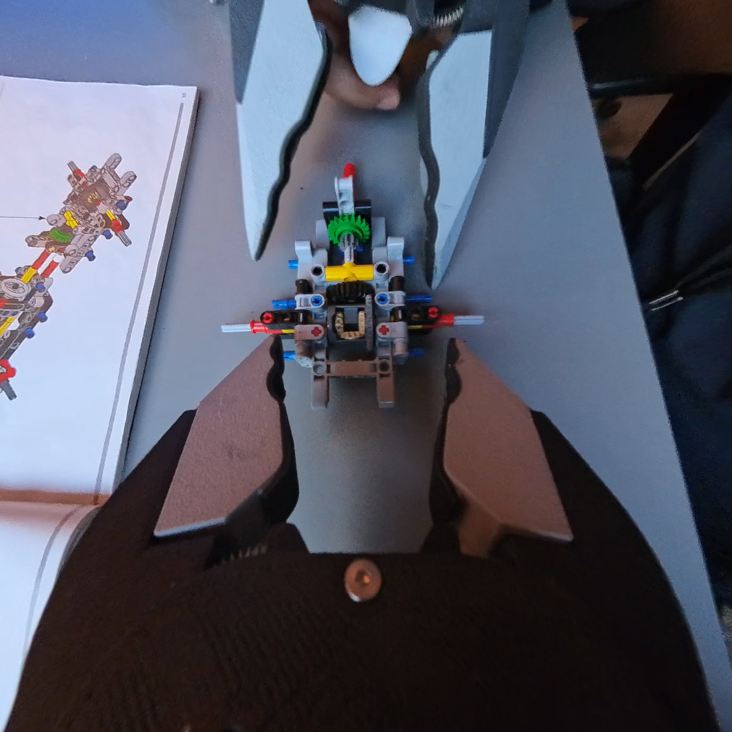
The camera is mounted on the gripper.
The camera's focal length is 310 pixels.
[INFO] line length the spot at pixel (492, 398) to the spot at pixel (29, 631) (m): 0.20
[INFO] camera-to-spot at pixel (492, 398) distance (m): 0.09
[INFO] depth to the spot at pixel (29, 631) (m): 0.12
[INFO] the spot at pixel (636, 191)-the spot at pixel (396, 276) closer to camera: spot at pixel (396, 276)
